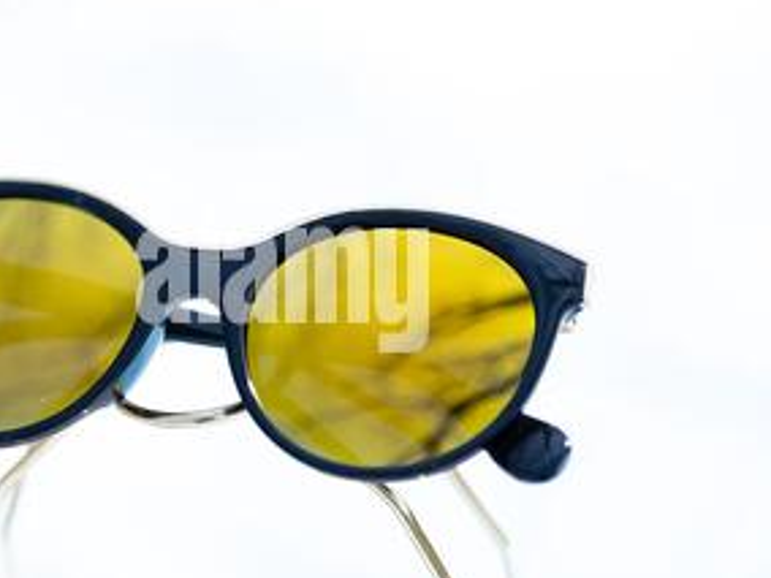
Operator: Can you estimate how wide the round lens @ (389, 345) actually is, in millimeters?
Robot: 54 millimeters
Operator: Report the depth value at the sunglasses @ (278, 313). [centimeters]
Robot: 51 centimeters
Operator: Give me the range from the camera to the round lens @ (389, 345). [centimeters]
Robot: 50 centimeters
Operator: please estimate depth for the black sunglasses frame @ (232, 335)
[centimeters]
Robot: 51 centimeters
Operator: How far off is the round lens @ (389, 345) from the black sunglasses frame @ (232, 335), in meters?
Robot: 0.03 meters
